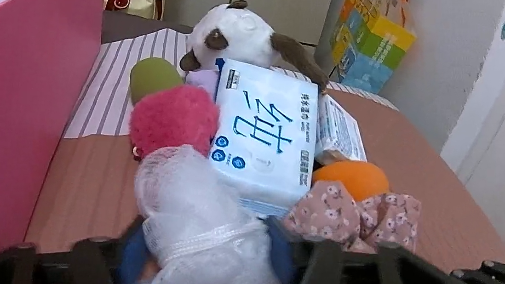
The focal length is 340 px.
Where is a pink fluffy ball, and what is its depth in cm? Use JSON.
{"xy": [173, 120], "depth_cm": 19.3}
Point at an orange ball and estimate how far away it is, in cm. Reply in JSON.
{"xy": [350, 177], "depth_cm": 18.5}
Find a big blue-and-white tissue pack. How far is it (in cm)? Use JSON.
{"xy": [265, 131], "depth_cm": 21.3}
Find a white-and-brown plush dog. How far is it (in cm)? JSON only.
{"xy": [242, 37], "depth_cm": 26.6}
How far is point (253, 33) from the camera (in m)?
0.267
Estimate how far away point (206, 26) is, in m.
0.277
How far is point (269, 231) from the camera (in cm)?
12.7
